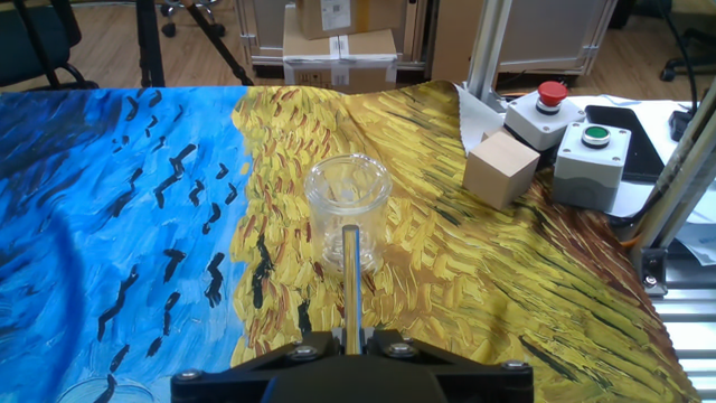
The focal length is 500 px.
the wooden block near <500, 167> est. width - 87 millimetres
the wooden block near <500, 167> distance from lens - 576 millimetres
